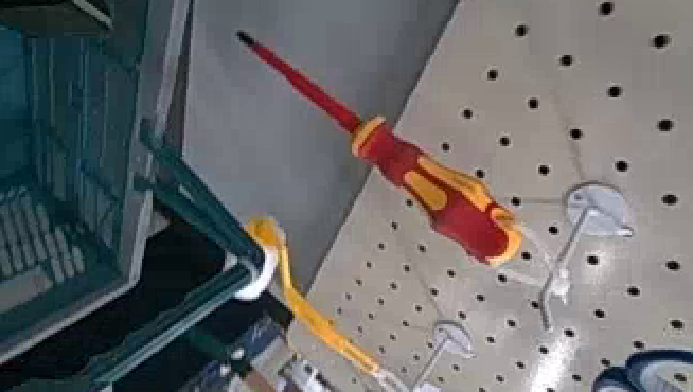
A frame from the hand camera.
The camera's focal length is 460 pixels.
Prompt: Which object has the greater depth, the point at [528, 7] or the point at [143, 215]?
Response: The point at [143, 215] lies farther out.

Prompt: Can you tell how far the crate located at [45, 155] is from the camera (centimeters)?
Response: Depth: 40.7 cm.

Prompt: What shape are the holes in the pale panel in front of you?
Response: Round

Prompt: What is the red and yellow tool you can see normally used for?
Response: Turning screws

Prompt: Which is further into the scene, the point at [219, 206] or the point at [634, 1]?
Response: The point at [219, 206] lies farther out.

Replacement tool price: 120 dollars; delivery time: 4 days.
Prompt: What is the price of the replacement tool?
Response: 120 dollars

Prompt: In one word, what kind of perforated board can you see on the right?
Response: Pegboard

